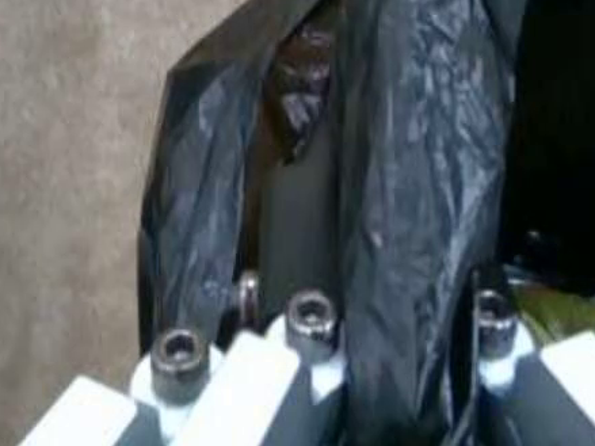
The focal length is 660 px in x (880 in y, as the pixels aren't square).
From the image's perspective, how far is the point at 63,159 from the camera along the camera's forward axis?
68.0 centimetres

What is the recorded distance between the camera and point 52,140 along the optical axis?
0.683 meters

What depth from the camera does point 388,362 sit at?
0.091 m

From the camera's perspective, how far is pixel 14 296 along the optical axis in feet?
2.007

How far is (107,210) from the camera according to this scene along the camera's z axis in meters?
0.679

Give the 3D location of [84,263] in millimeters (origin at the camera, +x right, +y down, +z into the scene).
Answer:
(-207, 28, 649)

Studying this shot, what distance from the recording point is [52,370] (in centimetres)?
60.1

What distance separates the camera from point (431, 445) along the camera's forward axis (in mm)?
92

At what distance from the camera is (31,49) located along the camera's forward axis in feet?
2.341

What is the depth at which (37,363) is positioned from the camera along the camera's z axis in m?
0.598

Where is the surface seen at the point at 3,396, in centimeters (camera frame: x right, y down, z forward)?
(-25.3, 11.1, 57.8)
